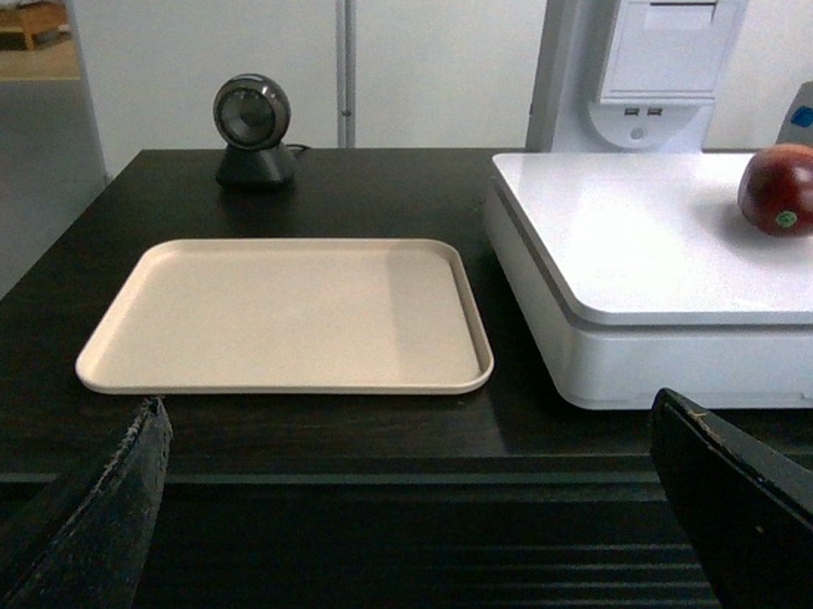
- how far till the fingertips are even with the beige tray
Answer in a sentence.
- In the pointing direction, the distance still to close between the jaws and the beige tray is 13.1 inches.
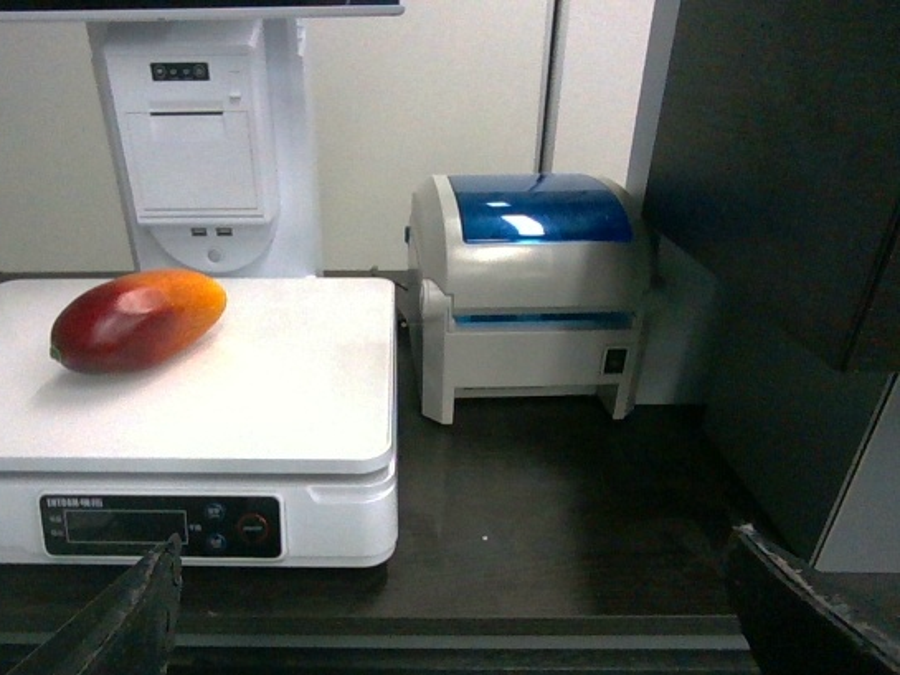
- how far till the fingertips are even with the mango
Answer in a sentence.
- In the pointing direction, the distance still to close between the jaws and the mango is 11.7 inches.
